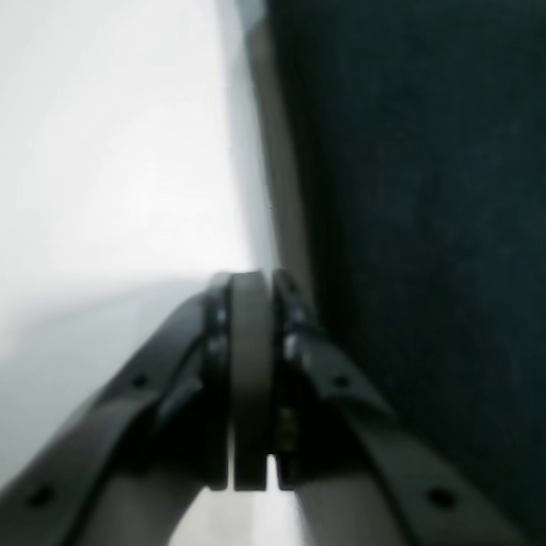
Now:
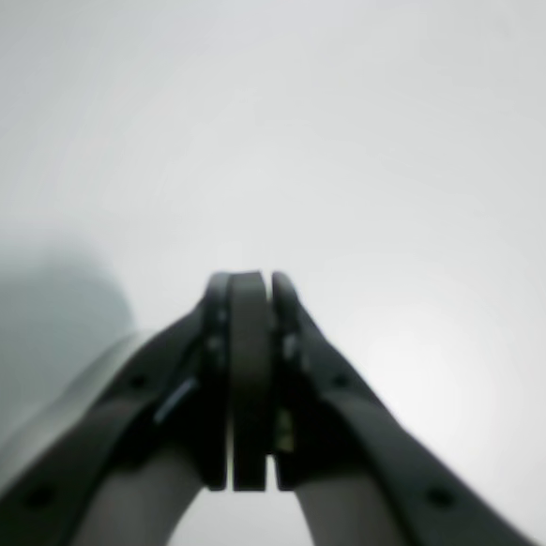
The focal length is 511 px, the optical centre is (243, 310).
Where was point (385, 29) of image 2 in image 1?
out of view
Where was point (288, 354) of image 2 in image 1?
on the gripper
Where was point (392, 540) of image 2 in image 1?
on the gripper
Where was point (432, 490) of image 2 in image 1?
on the gripper
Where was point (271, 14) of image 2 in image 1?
out of view
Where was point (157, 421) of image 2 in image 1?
on the gripper
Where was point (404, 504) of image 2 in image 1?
on the gripper
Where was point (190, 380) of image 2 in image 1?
on the gripper
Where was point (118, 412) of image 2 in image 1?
on the gripper
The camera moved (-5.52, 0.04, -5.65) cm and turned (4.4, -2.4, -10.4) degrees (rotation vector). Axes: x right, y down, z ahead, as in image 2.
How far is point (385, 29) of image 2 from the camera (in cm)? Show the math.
In image 1: out of view, so can't triangulate
Estimated depth ≈ 17.7 cm
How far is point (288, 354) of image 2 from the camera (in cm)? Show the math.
In image 1: it moves with the camera, so can't triangulate
Estimated depth ≈ 9.3 cm
